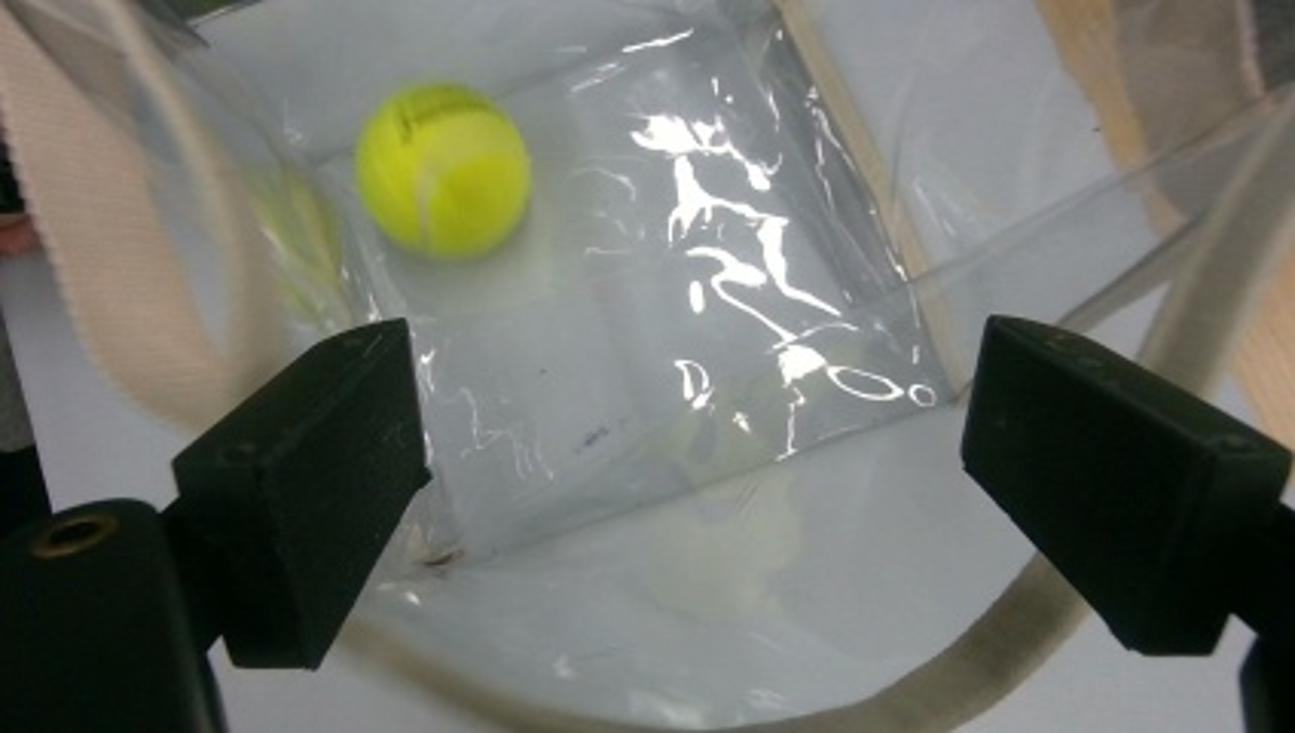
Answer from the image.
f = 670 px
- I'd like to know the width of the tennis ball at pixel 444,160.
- about 6.9 centimetres
